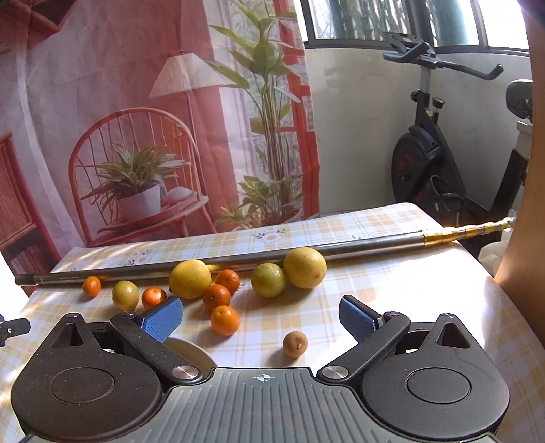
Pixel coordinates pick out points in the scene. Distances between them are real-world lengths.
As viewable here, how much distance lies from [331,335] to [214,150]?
2.257 ft

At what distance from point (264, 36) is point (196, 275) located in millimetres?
837

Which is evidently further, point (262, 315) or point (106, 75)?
point (106, 75)

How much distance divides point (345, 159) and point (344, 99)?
0.35 metres

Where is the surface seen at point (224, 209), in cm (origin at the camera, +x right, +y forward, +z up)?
(-13.0, 89.6, 10.1)

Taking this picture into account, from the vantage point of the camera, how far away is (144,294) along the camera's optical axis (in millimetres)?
343

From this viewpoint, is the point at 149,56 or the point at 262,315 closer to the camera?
the point at 262,315

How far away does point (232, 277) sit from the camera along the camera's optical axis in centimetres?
35.8

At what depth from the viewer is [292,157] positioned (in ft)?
3.10

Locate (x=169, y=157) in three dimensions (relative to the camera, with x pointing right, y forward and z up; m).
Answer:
(-0.277, 0.708, 0.244)

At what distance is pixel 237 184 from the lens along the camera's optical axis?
0.88 metres

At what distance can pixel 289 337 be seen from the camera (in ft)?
0.84

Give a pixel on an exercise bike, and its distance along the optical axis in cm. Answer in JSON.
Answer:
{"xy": [425, 163], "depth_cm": 87.1}

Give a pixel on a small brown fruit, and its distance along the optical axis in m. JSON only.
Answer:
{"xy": [295, 344], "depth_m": 0.249}

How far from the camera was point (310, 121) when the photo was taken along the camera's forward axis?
92.7 cm

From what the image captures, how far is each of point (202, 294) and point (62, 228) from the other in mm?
571

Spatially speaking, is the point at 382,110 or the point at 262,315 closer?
the point at 262,315

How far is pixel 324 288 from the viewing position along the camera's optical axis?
0.34 metres

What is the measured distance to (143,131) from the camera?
0.63 meters
